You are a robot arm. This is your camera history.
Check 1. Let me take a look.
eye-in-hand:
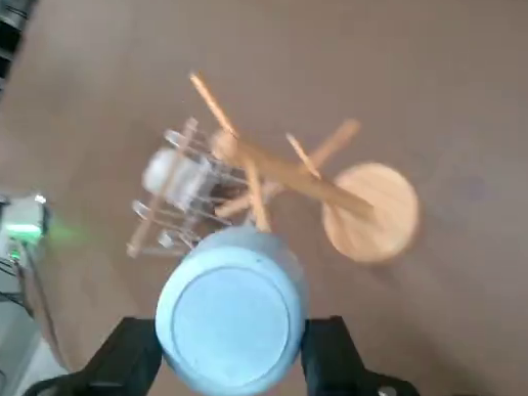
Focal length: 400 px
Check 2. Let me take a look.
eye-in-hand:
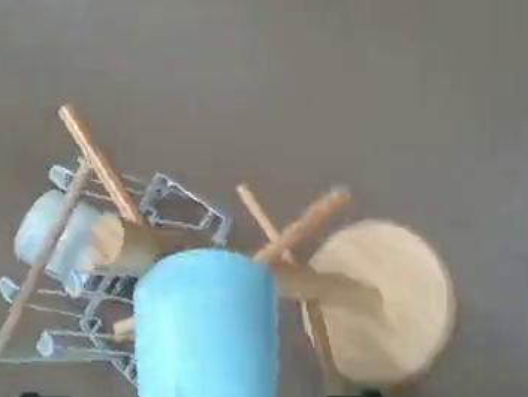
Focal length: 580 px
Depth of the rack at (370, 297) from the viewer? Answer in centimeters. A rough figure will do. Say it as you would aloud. Fifty-two centimetres
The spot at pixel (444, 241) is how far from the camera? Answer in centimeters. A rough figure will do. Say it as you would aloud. Fifty-three centimetres
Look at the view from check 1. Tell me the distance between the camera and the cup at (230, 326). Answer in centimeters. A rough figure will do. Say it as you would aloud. Thirteen centimetres
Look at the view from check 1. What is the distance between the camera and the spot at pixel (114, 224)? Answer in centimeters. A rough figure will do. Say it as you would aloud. Ninety-nine centimetres
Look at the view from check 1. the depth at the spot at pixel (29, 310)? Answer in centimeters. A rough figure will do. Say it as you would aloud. One hundred fourteen centimetres
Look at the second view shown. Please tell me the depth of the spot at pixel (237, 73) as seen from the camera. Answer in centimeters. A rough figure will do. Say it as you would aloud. Seventy centimetres
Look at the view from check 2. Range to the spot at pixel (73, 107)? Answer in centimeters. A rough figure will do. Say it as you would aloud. Eighty-six centimetres
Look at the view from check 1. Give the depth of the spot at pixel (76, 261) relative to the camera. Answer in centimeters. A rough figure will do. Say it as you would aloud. One hundred five centimetres
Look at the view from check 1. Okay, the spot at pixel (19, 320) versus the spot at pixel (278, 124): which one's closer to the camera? The spot at pixel (278, 124)
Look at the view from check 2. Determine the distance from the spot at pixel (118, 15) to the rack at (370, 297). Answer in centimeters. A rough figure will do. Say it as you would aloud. Fifty-seven centimetres
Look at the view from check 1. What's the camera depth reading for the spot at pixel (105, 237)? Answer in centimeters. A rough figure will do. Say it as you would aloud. One hundred centimetres
